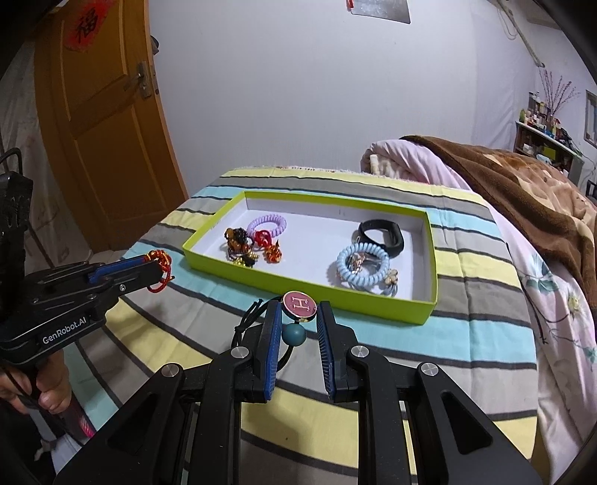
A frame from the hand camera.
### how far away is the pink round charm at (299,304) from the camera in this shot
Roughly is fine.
Roughly 12 cm.

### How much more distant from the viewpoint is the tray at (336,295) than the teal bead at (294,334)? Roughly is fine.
The tray at (336,295) is 8 cm farther back.

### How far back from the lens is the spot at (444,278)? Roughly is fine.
22 cm from the camera.

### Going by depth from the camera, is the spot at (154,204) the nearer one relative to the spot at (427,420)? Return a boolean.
false

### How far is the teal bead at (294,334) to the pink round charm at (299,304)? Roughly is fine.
2 cm or so.

